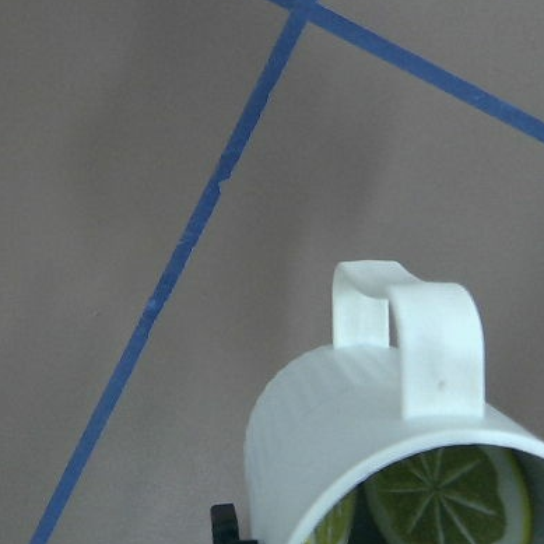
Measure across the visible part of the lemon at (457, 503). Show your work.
Real size ≈ 4.2 cm
Edges: (368, 503), (529, 503)
Apparent size = 529 − 368 = 161 px
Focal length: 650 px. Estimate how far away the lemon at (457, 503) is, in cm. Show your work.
Depth = focal length × real size ÷ apparent size = 650 × 4.2 ÷ 161 = 17.0 cm
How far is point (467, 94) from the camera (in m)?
0.355
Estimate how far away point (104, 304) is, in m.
0.375
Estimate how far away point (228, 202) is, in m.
0.363
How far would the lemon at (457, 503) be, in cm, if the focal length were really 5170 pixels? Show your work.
Depth = focal length × real size ÷ apparent size = 5170 × 4.2 ÷ 161 = 134.9 cm
